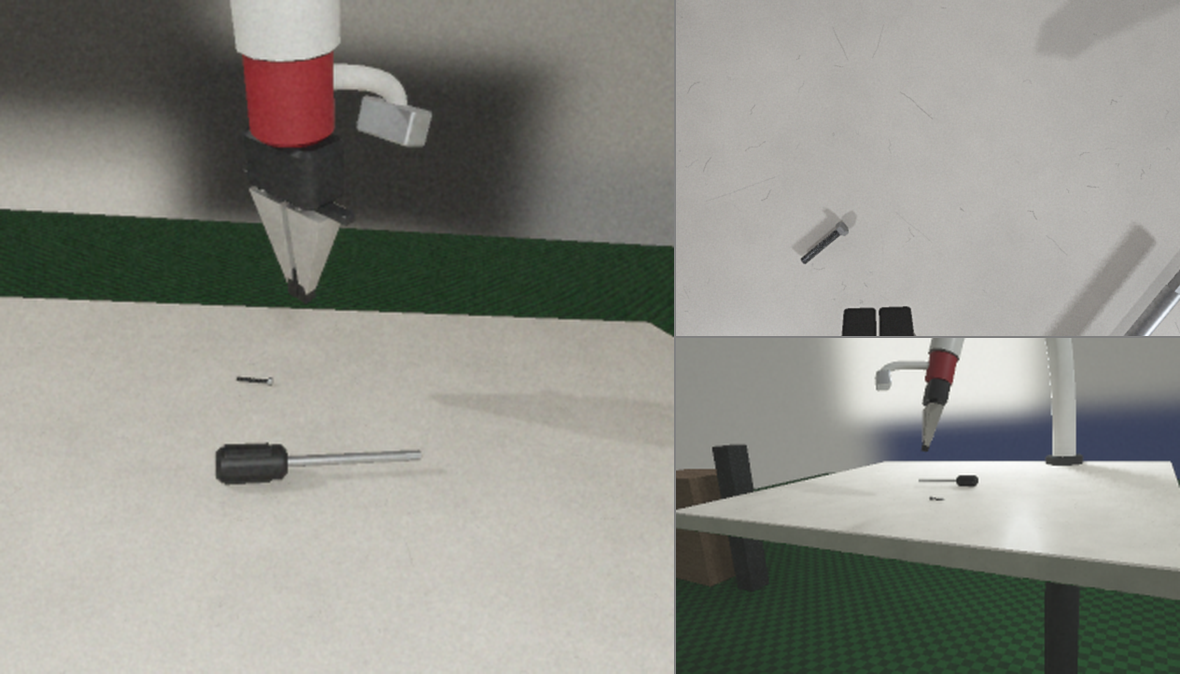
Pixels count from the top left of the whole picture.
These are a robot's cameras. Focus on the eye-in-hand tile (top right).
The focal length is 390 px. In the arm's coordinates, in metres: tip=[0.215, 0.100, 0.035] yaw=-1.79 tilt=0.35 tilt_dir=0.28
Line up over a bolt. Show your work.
Bolt: at (825, 242)
Going straight down, the gripper lands at: (904, 230)
Offset right in the image ≈ -0.038 m
Offset up in the image ≈ -0.004 m
Image right, in the arm's axes = (cos(yaw), sin(yaw)) = (cos(-1.79), sin(-1.79)) = (-0.217, -0.976)
Image up, in the arm's axes = (-sin(yaw), cos(yaw)) = (0.976, -0.217)
Move = offset right · image right + offset up · image up = -0.038 · (-0.217, -0.976) + (-0.004) · (0.976, -0.217) = (0.004, 0.038) m
New position = tip + move = (0.215, 0.100) + (0.004, 0.038) = (0.219, 0.138) m
Length of the move = √(0.004² + 0.038²) = 0.038 m
Lined up to begin with (within 0.02 m)? 0.038 ≥ 0.02, so no
